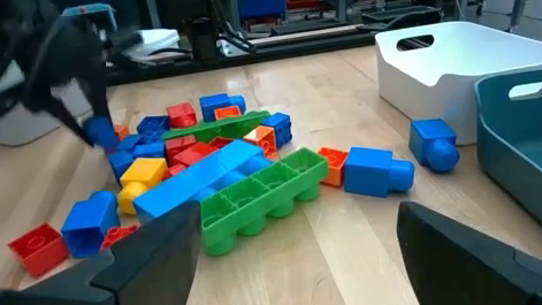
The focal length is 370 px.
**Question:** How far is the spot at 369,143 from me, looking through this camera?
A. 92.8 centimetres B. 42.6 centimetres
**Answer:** B

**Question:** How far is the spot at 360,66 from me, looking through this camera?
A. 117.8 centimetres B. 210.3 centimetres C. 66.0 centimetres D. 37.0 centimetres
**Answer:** C

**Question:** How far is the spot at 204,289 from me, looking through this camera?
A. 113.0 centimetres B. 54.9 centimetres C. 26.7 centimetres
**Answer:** C

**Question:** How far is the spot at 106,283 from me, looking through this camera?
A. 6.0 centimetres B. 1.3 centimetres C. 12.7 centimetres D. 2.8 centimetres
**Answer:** A

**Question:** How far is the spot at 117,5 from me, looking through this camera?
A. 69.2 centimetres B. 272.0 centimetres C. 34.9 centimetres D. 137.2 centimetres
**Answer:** B

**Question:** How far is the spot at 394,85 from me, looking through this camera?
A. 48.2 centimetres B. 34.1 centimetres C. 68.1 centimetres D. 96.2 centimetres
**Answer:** A

